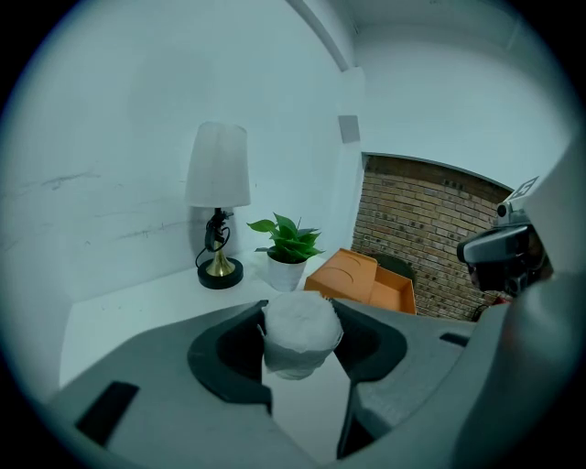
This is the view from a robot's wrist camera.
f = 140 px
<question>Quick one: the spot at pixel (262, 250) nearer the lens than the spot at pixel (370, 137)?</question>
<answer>Yes</answer>
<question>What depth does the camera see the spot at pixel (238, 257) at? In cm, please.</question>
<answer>About 48 centimetres</answer>
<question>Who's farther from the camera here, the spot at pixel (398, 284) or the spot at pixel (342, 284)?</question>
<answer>The spot at pixel (398, 284)</answer>
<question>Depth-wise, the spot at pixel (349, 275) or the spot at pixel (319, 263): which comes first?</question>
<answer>The spot at pixel (349, 275)</answer>
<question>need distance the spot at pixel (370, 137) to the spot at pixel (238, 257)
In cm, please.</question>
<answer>About 125 centimetres</answer>
